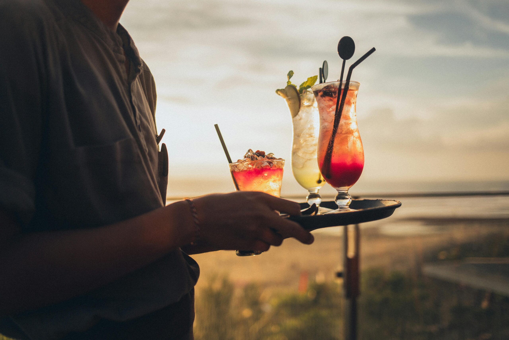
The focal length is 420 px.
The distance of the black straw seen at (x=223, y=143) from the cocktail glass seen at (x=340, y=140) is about 21.1 cm.
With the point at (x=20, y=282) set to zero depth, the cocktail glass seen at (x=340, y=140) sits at 30.1 cm.
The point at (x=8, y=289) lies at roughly 38.0 cm from the camera.
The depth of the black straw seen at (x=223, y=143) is 76.2 cm.
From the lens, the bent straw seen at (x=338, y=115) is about 67.2 cm away.
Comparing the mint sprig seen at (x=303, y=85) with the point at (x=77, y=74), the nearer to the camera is the point at (x=77, y=74).
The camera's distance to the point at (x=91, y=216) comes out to 42.0 cm.
